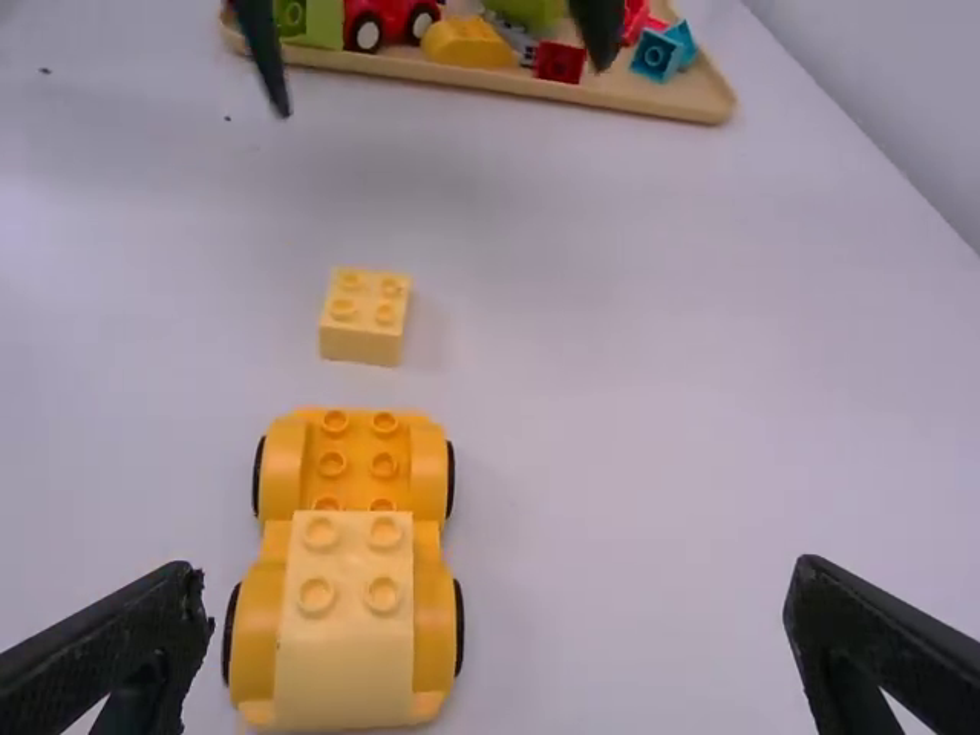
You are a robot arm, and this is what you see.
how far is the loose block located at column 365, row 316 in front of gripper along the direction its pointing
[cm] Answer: About 15 cm
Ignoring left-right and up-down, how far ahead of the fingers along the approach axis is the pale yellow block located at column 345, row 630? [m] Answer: About 0.03 m
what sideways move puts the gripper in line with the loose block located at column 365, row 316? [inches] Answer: Left 2 in
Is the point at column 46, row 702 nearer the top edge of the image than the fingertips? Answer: No
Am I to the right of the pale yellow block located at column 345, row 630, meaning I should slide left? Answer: Yes
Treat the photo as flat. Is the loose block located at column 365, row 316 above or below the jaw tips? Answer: Above
